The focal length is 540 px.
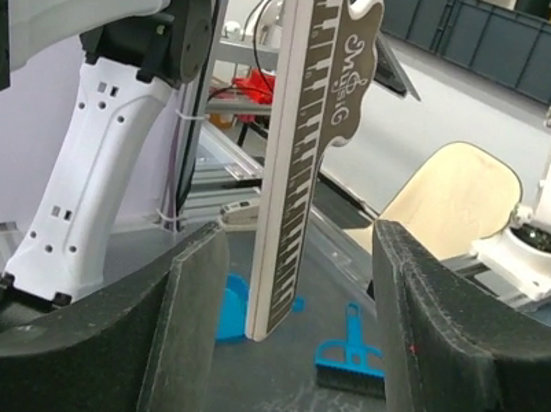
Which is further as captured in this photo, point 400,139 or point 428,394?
point 400,139

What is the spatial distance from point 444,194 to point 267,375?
1.19 meters

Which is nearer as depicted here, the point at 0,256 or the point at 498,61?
the point at 0,256

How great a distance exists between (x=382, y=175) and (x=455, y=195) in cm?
110.0

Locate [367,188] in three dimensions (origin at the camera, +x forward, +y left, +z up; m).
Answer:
(2.808, -0.486, 0.091)

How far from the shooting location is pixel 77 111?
449 mm

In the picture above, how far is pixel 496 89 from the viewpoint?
2.21 m

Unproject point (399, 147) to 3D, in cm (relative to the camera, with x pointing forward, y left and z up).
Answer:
(262.7, -61.5, 29.0)

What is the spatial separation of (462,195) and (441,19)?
1.06 metres

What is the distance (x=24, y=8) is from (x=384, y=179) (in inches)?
100.35

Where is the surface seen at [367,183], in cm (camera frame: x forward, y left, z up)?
(280.3, -48.5, 12.0)

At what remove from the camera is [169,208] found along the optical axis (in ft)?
2.76

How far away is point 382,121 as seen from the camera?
2.68m

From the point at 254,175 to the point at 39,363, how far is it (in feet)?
3.38

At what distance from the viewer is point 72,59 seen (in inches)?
26.45

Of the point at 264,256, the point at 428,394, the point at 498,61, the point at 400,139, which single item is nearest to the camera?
the point at 428,394

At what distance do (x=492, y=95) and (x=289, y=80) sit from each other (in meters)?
2.34

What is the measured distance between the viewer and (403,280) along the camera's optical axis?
9.9cm

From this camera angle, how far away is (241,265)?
0.80m

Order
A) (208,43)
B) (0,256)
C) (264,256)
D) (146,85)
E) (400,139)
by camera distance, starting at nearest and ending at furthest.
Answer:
(264,256) → (146,85) → (208,43) → (0,256) → (400,139)

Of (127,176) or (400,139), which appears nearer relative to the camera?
(127,176)

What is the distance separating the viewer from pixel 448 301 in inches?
3.40

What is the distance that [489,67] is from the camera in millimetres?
2167
